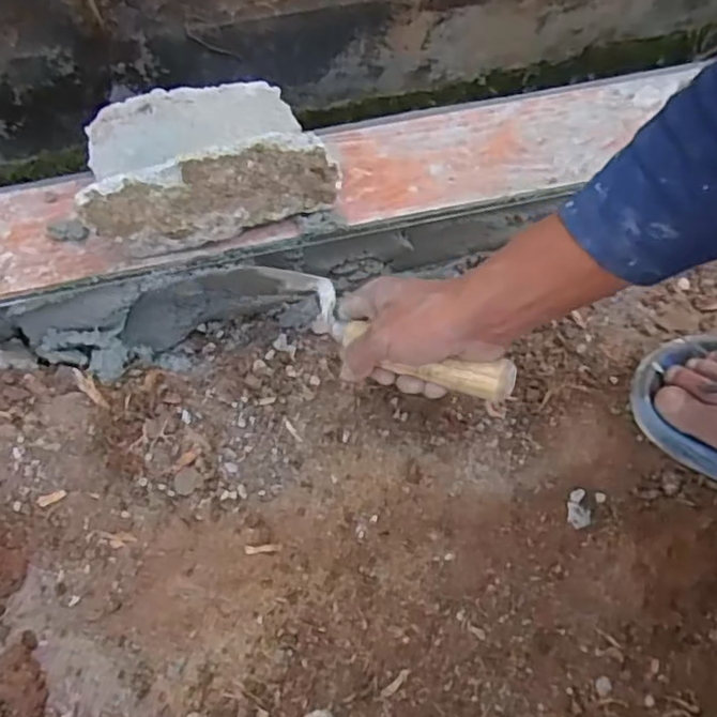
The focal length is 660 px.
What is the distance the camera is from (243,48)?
110.7cm

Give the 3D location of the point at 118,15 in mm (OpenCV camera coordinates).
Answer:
(-384, -548, 1056)

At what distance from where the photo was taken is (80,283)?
0.519 metres

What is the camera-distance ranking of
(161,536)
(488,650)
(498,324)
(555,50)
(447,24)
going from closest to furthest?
(498,324), (488,650), (161,536), (447,24), (555,50)

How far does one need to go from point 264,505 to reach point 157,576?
0.303ft

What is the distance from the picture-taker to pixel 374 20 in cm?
112.1

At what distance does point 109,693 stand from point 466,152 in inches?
19.69

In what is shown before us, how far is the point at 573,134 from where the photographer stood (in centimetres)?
57.8

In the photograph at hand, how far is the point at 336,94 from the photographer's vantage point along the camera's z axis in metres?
1.235

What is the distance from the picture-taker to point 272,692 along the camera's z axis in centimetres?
45.1

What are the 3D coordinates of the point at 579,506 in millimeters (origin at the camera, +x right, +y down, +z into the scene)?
(171, 115, 512)

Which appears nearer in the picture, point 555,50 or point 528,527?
point 528,527

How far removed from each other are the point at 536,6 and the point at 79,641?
1.199 m

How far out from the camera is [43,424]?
515 mm

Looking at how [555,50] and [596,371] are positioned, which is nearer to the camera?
[596,371]

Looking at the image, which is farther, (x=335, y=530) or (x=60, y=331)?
(x=60, y=331)

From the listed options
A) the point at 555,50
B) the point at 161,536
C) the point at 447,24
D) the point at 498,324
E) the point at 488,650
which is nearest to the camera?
the point at 498,324

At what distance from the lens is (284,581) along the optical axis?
488 millimetres

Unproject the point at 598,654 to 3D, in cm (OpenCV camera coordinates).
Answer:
(16.8, 20.7, 46.3)

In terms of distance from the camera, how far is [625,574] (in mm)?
489

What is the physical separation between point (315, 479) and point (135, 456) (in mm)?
139

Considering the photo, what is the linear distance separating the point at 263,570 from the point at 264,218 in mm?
268

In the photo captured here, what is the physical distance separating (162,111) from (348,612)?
41.2 centimetres
